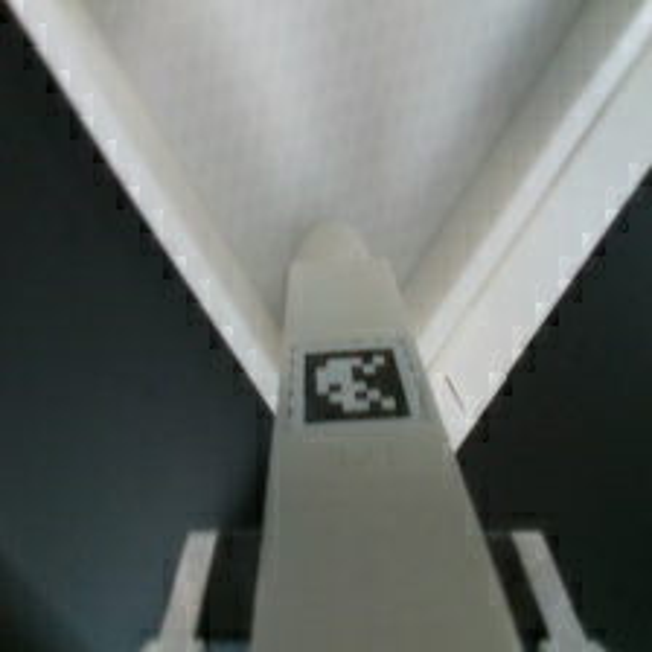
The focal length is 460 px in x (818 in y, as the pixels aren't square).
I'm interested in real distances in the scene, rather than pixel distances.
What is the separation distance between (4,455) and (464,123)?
0.184 m

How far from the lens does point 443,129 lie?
16.8 cm

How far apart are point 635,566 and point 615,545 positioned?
0.053 feet

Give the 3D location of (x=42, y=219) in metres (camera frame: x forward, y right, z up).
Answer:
(0.156, -0.097, 0.019)

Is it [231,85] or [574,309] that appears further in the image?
[574,309]

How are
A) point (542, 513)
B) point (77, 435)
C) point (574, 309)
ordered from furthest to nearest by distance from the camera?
point (542, 513)
point (574, 309)
point (77, 435)

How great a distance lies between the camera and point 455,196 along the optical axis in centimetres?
17.4

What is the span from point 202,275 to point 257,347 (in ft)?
0.071

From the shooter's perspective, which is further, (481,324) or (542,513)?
(542,513)

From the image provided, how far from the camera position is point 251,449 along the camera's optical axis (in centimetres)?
18.5

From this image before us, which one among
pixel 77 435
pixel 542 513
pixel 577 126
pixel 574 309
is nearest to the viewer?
pixel 577 126

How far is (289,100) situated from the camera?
0.519 ft

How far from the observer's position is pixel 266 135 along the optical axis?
0.159m

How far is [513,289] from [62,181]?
6.06 inches

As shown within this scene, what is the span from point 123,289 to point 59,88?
0.041 m

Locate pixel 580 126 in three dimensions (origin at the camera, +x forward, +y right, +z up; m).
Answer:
(0.150, 0.081, 0.035)

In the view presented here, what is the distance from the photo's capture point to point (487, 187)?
16.3cm

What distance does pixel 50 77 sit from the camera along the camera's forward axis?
0.147 m

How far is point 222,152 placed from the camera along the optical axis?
15.8 centimetres

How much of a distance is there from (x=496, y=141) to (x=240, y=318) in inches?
3.98

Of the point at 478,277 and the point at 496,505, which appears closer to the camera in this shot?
the point at 478,277

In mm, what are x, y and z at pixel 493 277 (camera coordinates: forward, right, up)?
(157, 56, 8)

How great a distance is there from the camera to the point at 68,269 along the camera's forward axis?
160 mm
